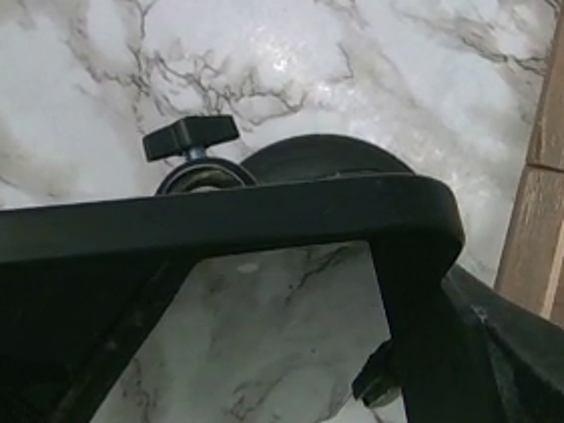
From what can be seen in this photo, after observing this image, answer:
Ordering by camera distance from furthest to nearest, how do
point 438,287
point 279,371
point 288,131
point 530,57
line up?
point 288,131, point 530,57, point 279,371, point 438,287

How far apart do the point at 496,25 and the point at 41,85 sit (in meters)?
0.224

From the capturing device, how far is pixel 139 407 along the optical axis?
0.484ft

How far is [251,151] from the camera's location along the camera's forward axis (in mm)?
364

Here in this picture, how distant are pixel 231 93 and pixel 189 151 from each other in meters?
0.186

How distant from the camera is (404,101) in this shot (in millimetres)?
350

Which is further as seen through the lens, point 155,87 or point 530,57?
point 155,87

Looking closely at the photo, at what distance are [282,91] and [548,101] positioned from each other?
4.62 inches

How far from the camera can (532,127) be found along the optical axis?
1.099 feet

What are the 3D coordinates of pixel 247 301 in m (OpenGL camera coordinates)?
(-0.005, -0.013, -0.113)

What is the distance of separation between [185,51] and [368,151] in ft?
0.341

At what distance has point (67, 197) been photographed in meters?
0.384

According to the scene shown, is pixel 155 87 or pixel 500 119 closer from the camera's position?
pixel 500 119

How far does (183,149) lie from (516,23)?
0.689ft

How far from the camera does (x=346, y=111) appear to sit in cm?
35.6

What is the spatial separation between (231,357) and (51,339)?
3.2 cm

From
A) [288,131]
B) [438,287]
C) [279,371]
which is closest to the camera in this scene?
[438,287]

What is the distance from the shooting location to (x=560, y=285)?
0.991 feet

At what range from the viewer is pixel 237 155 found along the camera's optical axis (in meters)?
0.365

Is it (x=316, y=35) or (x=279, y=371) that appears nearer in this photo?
(x=279, y=371)

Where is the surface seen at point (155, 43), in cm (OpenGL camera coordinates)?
(-6.3, 8.3, -38.2)

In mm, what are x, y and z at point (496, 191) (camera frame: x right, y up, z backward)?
(89, 9, -336)

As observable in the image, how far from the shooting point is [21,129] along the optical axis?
395 mm
